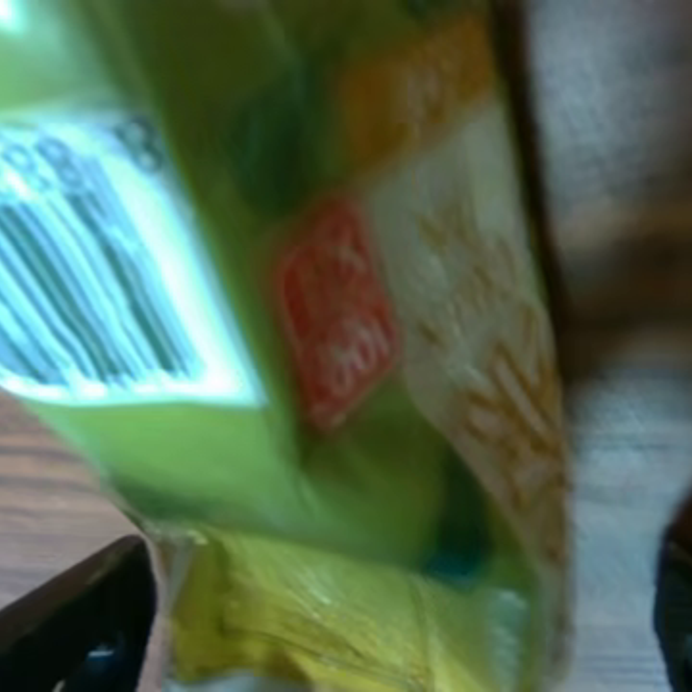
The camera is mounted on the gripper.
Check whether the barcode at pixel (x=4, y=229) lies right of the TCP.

No

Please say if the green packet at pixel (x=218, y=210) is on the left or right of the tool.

Pretty sure it's left.

